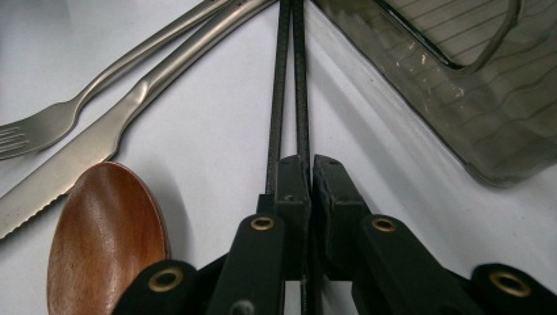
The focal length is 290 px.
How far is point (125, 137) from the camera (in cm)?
13.3
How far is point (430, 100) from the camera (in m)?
0.112
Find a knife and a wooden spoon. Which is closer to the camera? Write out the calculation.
Knife: pixel (47, 184), depth ~ 11.8 cm
Wooden spoon: pixel (109, 242), depth ~ 9.2 cm
Depths: 9.2 < 11.8
Closer to the camera: wooden spoon
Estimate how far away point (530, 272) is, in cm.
9.3
